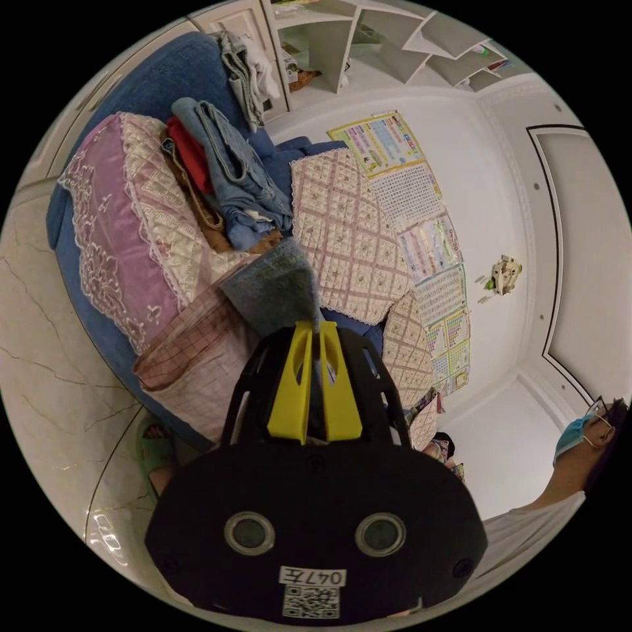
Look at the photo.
distance the point at x=388, y=206 and the point at x=218, y=359
Answer in centimetres.
=> 192.6
Looking at this photo, what's the depth of the point at x=299, y=217, in centimetres?
=> 95.2
Quick one: depth of the point at x=218, y=359, in centimetres?
=> 32.4
Not the pixel distance, the real one: how far is the point at x=437, y=437 from the point at x=249, y=165, in centimetres?
=> 446.2
